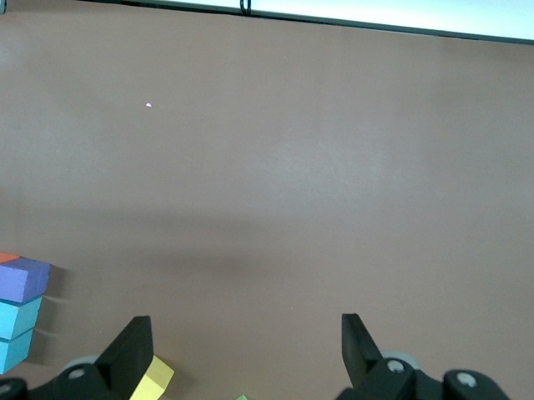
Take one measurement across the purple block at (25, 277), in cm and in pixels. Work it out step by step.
Actual size ≈ 8.1 cm
Endpoints: (25, 258), (25, 301)
Size in the image = 301 - 258 = 43 px
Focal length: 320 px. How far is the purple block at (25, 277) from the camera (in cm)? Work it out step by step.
Distance = focal length · actual size / size in the image = 320 · 8.1 / 43 = 60.3 cm
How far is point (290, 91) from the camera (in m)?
0.611
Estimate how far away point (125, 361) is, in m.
0.121
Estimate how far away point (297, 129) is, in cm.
61.3
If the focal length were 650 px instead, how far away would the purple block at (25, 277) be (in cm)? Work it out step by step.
Distance = focal length · actual size / size in the image = 650 · 8.1 / 43 = 122.4 cm
